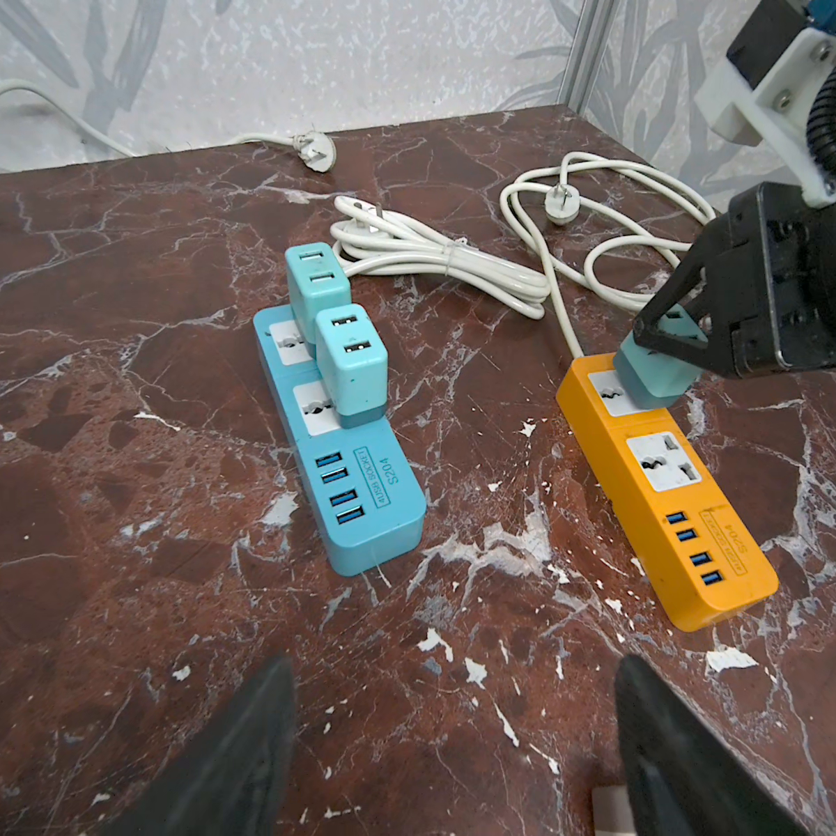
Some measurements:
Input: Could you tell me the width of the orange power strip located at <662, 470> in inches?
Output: 2.2 inches
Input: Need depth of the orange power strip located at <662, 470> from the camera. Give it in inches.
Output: 10.5 inches
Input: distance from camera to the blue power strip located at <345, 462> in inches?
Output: 9.4 inches
